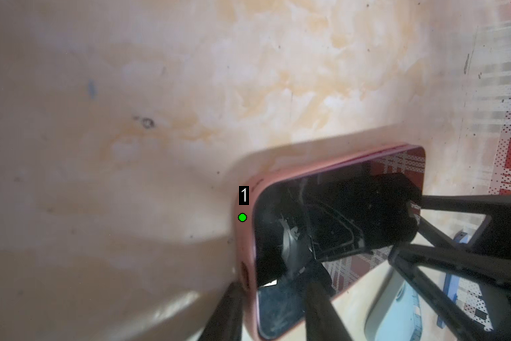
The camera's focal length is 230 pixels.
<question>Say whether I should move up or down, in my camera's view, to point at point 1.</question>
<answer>up</answer>
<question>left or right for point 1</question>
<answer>left</answer>
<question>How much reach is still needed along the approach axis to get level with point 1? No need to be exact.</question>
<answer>1 centimeter</answer>
